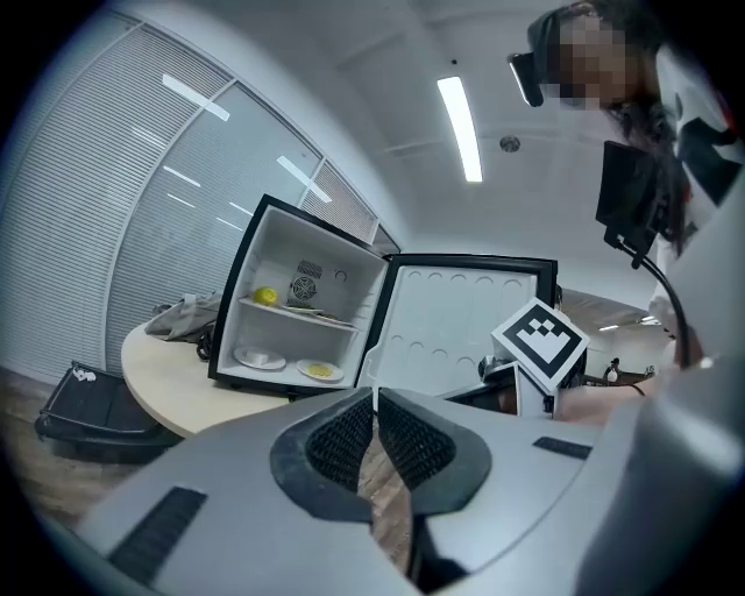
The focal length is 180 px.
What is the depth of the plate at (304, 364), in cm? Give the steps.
Real size ≈ 14.8 cm
Opposite edges: (297, 366), (343, 375)
Size in the image = sqrt((343 - 297)^2 + (375 - 366)^2) = 47 px
Depth = focal length * real size / size in the image = 180 * 14.8 / 47 = 56.7 cm
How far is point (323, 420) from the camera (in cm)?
6.6
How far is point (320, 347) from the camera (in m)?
0.642
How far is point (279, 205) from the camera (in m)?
0.369
